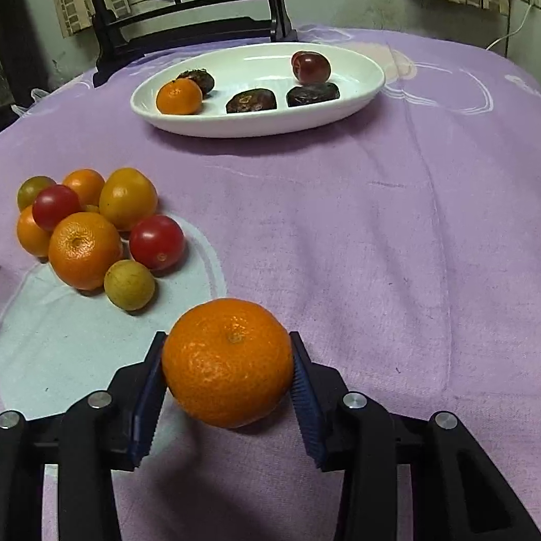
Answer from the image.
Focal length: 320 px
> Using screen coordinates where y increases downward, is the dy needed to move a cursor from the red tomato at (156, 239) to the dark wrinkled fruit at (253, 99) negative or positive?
negative
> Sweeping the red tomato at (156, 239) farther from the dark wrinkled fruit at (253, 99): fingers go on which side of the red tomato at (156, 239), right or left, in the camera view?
right
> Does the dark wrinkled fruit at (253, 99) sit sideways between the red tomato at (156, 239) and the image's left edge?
no
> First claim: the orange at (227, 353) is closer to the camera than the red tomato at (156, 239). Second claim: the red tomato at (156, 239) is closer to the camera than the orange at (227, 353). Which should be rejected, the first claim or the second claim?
the second claim
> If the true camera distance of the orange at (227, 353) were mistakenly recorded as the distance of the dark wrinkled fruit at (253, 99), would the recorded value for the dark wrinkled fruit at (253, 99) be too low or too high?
too low
